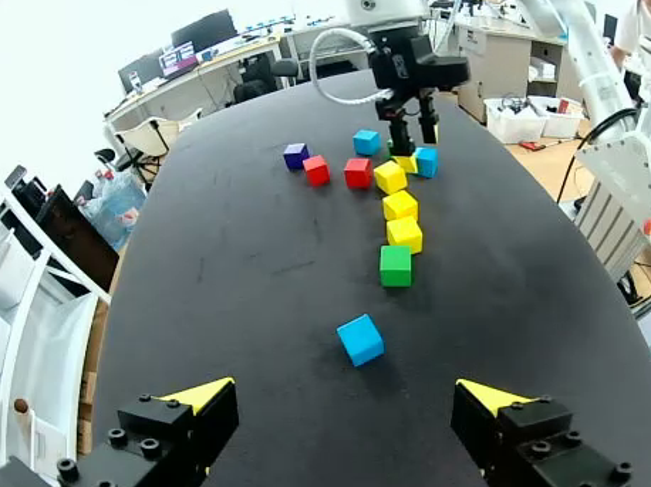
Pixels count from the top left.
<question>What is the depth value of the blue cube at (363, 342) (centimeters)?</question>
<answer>24.6 centimeters</answer>
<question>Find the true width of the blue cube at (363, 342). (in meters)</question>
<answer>0.031 meters</answer>
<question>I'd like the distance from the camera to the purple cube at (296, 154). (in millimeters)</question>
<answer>439 millimeters</answer>
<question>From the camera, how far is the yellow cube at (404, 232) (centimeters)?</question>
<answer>30.7 centimeters</answer>
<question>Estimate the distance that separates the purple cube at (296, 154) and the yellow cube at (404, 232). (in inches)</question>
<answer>9.4 inches</answer>
